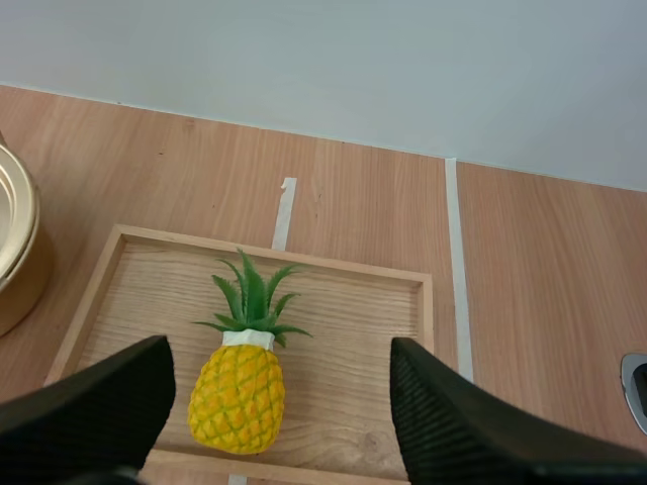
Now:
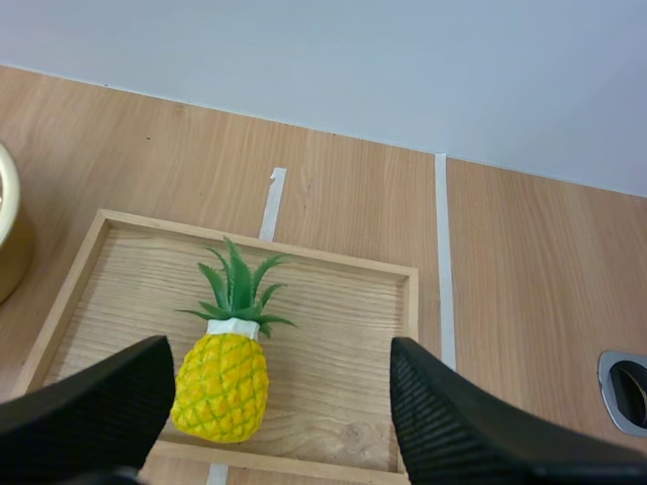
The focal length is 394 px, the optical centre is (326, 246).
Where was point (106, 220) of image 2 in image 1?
[122, 235]
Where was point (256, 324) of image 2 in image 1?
[271, 335]
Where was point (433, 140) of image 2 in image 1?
[442, 145]
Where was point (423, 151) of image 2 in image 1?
[432, 156]
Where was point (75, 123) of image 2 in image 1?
[90, 141]
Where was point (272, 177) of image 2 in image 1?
[283, 187]
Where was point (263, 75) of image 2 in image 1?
[271, 87]
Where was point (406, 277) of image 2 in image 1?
[420, 283]
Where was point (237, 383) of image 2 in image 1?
[253, 394]
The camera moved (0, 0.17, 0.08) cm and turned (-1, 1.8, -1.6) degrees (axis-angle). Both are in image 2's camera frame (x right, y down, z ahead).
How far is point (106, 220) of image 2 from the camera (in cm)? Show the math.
Same point in image 1: (122, 235)
Lens distortion: small
Without the rotation = (122, 235) rotated by (1, -1.8, 1.6) degrees = (106, 222)
Shift in y = 222 - 220 = 2 px, too small to triangulate
Depth ≈ 30.6 cm
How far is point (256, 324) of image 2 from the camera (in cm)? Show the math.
Same point in image 1: (271, 335)
Lens distortion: small
Without the rotation = (271, 335) rotated by (1, -1.8, 1.6) degrees = (256, 326)
Shift in y = 326 - 324 = 2 px, too small to triangulate
Depth ≈ 25.9 cm
